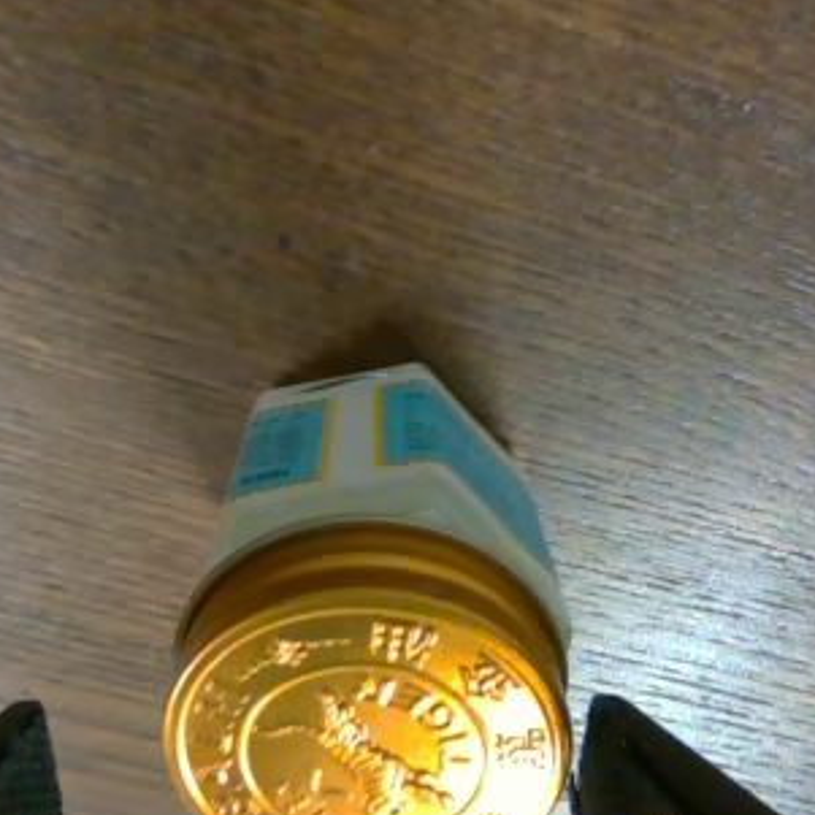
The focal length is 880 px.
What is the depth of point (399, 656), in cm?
7.6
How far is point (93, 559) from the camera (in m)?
0.14
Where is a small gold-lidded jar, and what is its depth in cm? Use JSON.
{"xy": [366, 713], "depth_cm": 7.9}
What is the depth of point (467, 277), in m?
0.11
